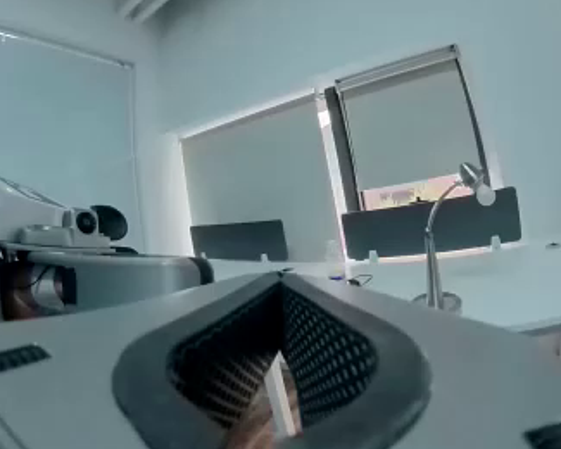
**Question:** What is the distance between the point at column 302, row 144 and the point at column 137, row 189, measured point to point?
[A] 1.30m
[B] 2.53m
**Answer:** [A]

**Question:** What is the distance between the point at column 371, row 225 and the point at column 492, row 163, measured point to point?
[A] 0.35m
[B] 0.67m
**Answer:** [B]

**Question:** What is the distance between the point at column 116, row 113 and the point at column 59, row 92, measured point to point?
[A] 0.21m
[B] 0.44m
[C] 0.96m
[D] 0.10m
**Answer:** [B]

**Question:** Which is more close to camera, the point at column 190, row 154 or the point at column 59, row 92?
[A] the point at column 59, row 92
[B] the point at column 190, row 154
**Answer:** [A]

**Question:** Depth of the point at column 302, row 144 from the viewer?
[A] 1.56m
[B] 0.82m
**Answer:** [A]

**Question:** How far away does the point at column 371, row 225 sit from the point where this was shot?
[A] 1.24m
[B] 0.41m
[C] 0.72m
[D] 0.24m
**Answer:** [A]

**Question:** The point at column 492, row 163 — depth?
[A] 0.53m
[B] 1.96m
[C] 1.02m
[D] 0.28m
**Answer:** [C]

